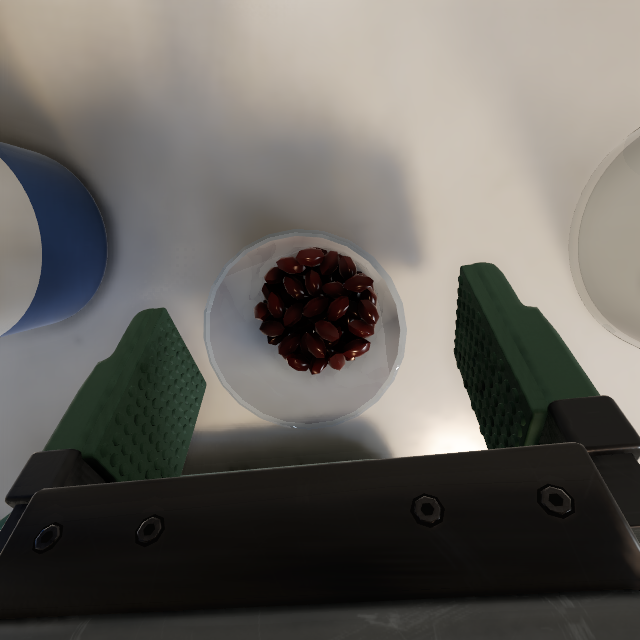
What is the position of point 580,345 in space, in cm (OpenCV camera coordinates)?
(11.5, 1.1, 17.5)

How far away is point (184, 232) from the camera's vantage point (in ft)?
0.59

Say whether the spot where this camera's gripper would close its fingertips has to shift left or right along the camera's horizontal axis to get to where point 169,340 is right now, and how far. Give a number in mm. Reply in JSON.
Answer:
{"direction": "left", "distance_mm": 46}

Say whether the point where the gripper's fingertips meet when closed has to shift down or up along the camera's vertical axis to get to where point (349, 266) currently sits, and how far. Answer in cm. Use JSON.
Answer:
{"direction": "up", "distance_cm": 2.5}

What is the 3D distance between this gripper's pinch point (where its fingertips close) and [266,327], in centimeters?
3.9

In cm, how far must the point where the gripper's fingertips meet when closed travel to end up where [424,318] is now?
6.8

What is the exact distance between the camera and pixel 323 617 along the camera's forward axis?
50 mm

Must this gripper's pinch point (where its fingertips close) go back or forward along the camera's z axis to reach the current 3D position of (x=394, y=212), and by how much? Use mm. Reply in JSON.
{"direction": "forward", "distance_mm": 40}

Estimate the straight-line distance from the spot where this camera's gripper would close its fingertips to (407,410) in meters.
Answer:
0.08

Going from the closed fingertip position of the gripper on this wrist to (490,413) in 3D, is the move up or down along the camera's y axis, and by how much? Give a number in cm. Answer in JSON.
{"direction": "down", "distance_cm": 2.0}

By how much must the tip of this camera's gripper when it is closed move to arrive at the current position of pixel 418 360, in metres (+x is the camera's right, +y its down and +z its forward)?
(0.046, 0.015, 0.051)

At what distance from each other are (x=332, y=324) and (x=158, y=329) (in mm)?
66

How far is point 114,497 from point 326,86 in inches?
6.47

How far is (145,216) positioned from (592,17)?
0.20 meters

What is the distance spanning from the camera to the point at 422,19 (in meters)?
0.16

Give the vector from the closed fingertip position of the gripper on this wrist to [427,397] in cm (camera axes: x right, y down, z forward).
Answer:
(5.1, 3.2, 5.4)

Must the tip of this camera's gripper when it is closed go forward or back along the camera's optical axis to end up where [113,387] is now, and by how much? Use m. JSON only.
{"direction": "back", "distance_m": 0.032}

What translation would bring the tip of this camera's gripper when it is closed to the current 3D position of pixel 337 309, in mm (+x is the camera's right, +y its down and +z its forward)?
(8, -8, 23)

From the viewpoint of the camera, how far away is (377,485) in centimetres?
6.2

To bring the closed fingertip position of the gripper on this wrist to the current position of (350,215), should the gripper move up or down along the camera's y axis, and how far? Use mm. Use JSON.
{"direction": "up", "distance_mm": 50}
